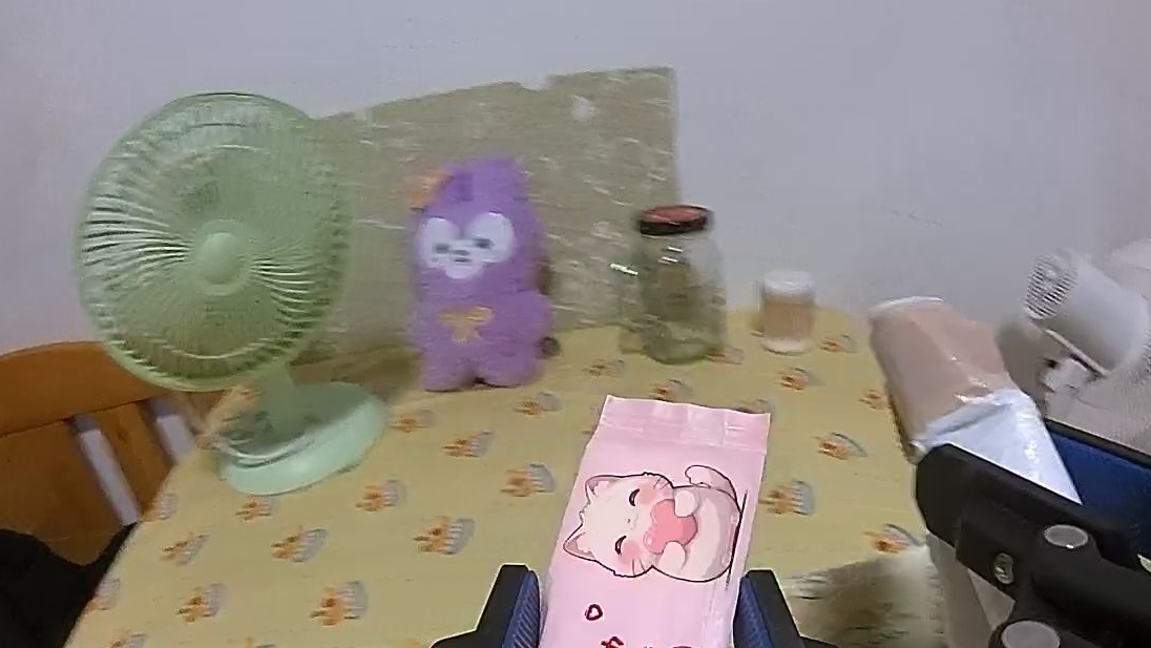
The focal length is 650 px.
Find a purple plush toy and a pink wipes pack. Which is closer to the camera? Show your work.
Purple plush toy: at (480, 320), depth ~ 57.6 cm
Pink wipes pack: at (655, 534), depth ~ 12.7 cm
Compare the depths: 12.7 < 57.6
Closer: pink wipes pack
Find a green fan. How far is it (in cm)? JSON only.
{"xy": [212, 239], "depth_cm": 34.5}
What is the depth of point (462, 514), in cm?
44.3
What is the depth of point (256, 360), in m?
0.418
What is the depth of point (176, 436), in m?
0.689
